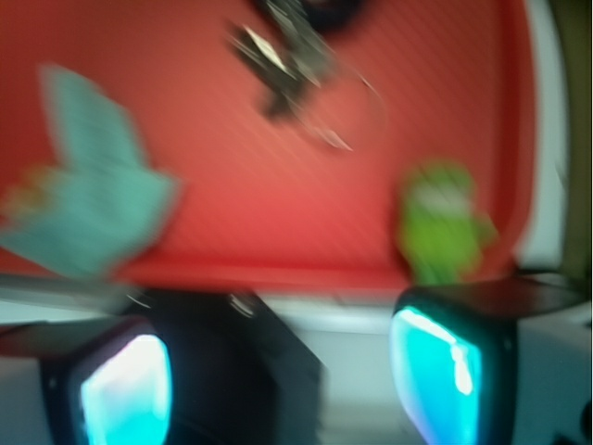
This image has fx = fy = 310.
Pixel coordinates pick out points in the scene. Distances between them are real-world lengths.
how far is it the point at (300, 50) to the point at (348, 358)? about 18.6cm
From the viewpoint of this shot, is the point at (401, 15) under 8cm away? no
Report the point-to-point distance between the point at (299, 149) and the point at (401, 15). about 10.4cm
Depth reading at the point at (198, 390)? about 17.8cm
